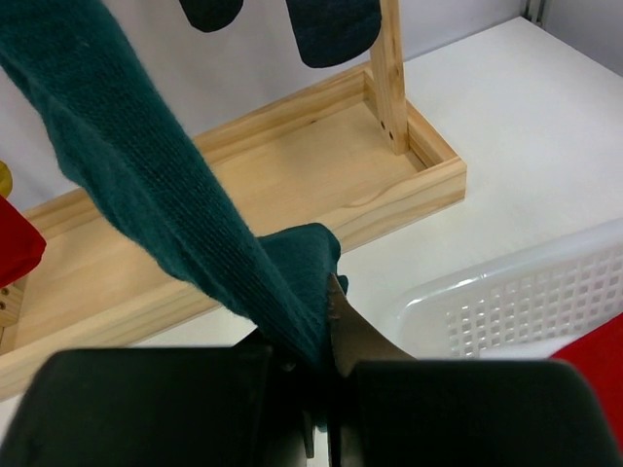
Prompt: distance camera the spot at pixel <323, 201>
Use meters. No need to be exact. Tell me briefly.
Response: Around 0.44 m.

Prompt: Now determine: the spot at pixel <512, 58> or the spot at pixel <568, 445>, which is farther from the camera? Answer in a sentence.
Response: The farther one is the spot at pixel <512, 58>.

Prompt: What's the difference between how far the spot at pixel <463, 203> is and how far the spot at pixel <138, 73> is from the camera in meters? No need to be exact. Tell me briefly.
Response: Around 0.34 m deeper.

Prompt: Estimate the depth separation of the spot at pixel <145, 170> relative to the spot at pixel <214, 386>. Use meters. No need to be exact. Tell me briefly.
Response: 0.03 m farther.

